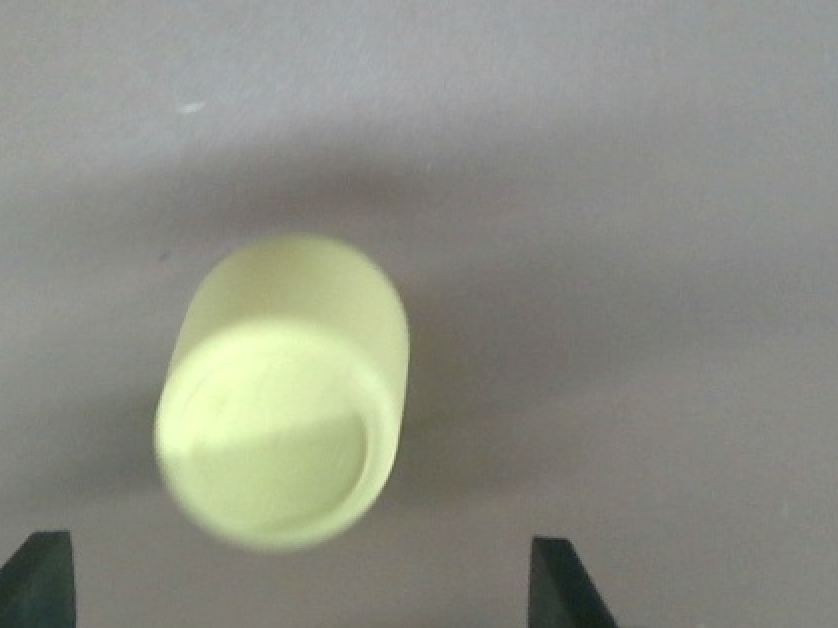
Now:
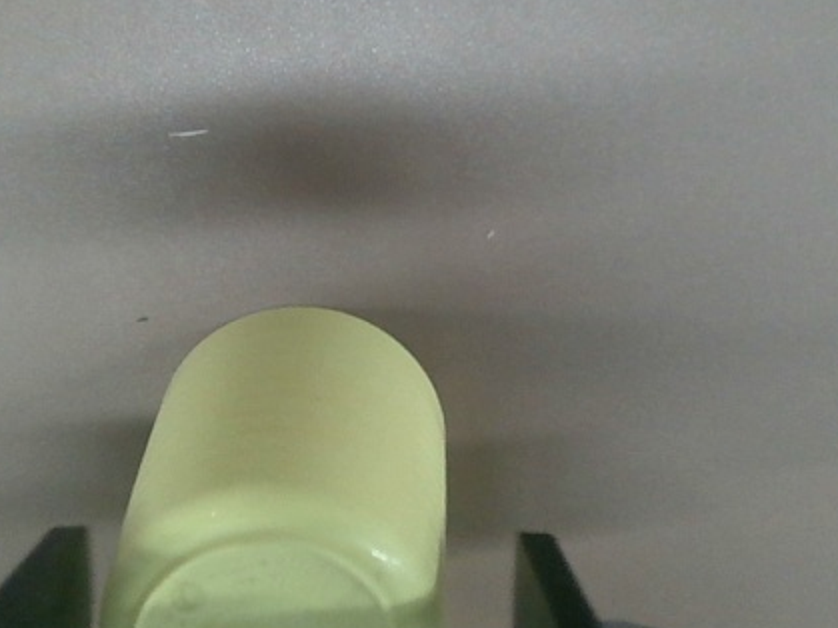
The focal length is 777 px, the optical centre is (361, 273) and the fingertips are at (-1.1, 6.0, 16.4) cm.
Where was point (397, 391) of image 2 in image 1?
[370, 289]
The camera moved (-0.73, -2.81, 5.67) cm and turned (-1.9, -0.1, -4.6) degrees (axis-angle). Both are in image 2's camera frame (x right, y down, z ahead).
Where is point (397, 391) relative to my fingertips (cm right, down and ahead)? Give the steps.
In image 1: (370, 289)
Lens distortion: small
With the camera's turn undone = (370, 289) rotated by (1.9, 0.1, 4.6) degrees = (371, 264)
Disparity in y = 264 - 391 = -127 px
Pixels from centre = 264 - 273 = -9 px
Depth = (focal length × move down - pixels from centre × move ahead) / disparity = (777 × (-2.81) - (-9) × 5.67) / (-127) = (-2183.37 - (-51.03)) / (-127) = -2132.34 / (-127) = 16.8 cm
Right of the camera = (x - centre x) × depth / focal length = (397 - 361) × 16.8 / 777 = 0.8 cm
Down from the camera = (y - centre y) × depth / focal length = (391 - 273) × 16.8 / 777 = 2.6 cm
From the fingertips = (right, down, depth) - fingertips = (0.8, 2.6, 16.8) - (-1.1, 6.0, 16.4) = (1.9, -3.4, 0.4) cm
Between the fingers? no
